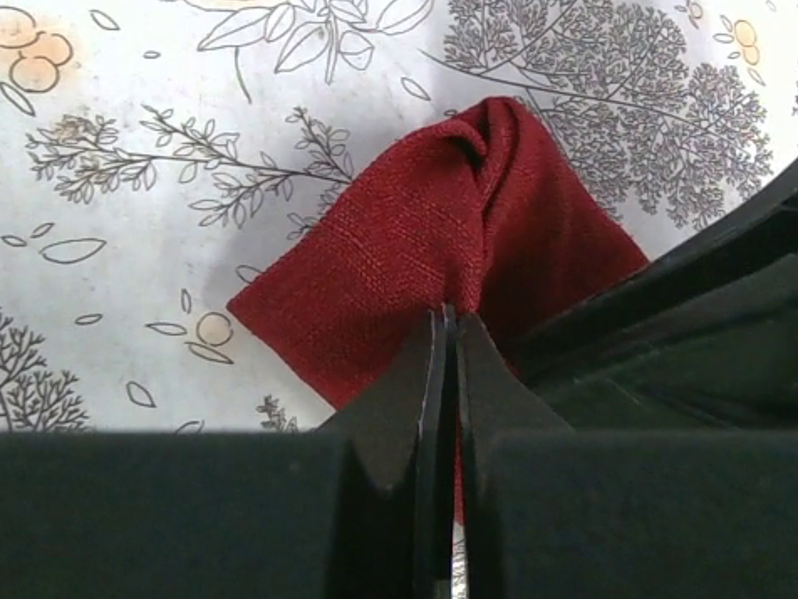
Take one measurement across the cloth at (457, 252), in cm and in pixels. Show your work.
Physical span ~ 8.0 cm
Endpoints: (300, 376), (568, 166)
Apparent span = sqrt((568 - 300)**2 + (376 - 166)**2) = 340 px
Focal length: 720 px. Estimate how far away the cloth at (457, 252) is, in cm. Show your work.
Depth = focal length * physical span / apparent span = 720 * 8.0 / 340 = 16.9 cm
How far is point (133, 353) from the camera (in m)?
0.145
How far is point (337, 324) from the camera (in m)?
0.148
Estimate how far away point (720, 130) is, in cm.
24.1
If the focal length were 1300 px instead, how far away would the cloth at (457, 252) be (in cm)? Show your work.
Depth = focal length * physical span / apparent span = 1300 * 8.0 / 340 = 30.6 cm
